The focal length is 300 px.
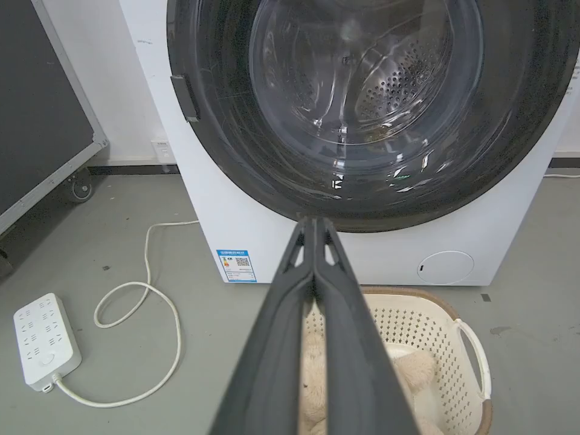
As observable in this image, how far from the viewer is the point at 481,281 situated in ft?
1.956

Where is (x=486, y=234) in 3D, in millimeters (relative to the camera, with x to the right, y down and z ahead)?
(361, 32, 508)

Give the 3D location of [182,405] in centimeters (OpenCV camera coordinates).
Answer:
(-19.2, 33.7, 54.8)

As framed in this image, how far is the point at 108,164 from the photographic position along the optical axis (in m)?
1.238

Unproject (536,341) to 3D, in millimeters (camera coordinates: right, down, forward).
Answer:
(486, 247, 526)

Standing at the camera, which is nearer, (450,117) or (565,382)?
(450,117)

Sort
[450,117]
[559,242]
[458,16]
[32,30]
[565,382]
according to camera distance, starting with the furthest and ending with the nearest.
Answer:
1. [32,30]
2. [559,242]
3. [565,382]
4. [450,117]
5. [458,16]

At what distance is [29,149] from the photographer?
892 mm

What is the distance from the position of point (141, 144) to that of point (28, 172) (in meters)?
0.361

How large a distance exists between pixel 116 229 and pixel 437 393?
3.236ft

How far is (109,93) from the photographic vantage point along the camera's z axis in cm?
104.6

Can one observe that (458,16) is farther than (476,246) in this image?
No

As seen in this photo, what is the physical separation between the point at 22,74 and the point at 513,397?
1387 mm

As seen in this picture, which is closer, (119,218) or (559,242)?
(559,242)

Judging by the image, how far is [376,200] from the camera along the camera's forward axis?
0.446m

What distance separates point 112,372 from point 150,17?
2.086ft

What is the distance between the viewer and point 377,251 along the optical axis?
574 mm

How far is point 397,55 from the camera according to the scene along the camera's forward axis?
1.262ft

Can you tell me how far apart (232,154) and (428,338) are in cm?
44.2

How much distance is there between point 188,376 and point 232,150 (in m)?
0.442

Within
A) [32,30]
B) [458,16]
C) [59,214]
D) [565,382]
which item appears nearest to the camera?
[458,16]

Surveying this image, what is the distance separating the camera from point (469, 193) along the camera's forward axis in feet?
1.337

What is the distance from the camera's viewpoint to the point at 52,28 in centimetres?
91.0
